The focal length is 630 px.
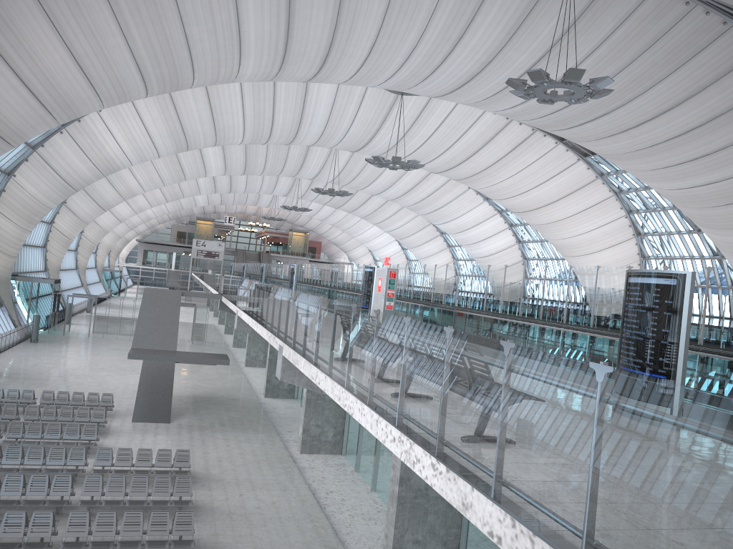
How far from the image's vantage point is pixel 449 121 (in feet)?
149

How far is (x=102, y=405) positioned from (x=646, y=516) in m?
25.7

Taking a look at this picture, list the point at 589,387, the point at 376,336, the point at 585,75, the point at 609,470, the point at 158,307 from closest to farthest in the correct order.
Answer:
the point at 609,470 → the point at 589,387 → the point at 376,336 → the point at 158,307 → the point at 585,75

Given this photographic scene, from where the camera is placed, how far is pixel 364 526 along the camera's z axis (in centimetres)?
1677

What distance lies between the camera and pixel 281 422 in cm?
2741

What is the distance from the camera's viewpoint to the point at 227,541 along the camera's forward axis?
48.4 feet

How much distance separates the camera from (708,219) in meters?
39.4

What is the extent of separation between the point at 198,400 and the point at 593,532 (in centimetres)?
2832

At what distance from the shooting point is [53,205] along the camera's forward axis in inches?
1741

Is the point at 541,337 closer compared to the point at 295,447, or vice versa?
the point at 541,337

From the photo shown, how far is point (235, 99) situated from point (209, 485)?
97.0 feet

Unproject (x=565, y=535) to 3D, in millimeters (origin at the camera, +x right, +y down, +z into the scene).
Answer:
(1073, 1410, 3430)

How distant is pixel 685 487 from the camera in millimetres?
2689

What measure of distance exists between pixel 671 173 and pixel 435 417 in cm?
3661

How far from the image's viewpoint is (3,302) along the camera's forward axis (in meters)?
42.7

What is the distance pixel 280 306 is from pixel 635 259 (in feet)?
152

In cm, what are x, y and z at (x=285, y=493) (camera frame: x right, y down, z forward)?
(-233, 635, 1837)

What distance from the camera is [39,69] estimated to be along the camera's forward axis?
2405 cm

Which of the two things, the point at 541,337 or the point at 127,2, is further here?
the point at 127,2

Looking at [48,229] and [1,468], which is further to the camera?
[48,229]

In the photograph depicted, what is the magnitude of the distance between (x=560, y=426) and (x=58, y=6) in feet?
79.9

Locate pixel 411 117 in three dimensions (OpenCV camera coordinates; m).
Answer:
(3.24, -11.21, 45.27)

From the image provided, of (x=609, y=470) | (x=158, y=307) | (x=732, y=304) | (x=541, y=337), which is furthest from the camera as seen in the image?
(x=158, y=307)
